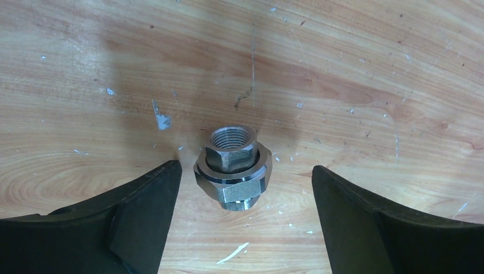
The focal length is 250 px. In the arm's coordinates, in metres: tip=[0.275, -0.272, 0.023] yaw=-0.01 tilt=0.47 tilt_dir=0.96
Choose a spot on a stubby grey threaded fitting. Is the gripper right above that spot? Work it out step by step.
Stubby grey threaded fitting: at (233, 168)
Spot straight below the gripper: (245, 170)
Error right in the picture: about -0.011 m
Error up in the picture: about 0.014 m
Picture right, in the arm's axes = (cos(yaw), sin(yaw)) = (cos(-0.01), sin(-0.01)) = (1.000, -0.010)
Picture up, in the arm's axes = (-sin(yaw), cos(yaw)) = (0.010, 1.000)
Move = error right * picture right + error up * picture up = -0.011 * (1.000, -0.010) + 0.014 * (0.010, 1.000) = (-0.011, 0.014) m
New position = tip + move = (0.275, -0.272) + (-0.011, 0.014) = (0.264, -0.258) m
Length of the move = sqrt((-0.011)^2 + 0.014^2) = 0.018 m
Lined up (within 0.02 m)? 0.018 < 0.02, so yes
